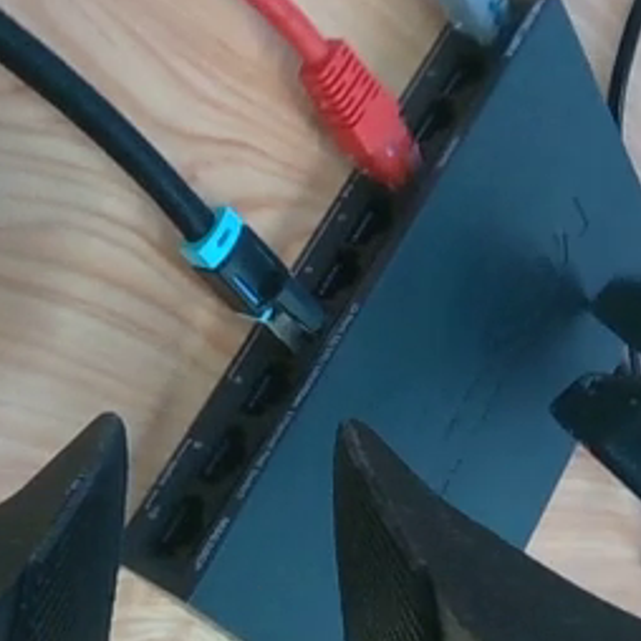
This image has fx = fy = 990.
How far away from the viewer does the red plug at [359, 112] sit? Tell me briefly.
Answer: The red plug at [359, 112] sits 0.199 metres from the camera.
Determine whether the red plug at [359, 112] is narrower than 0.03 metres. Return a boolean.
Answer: true
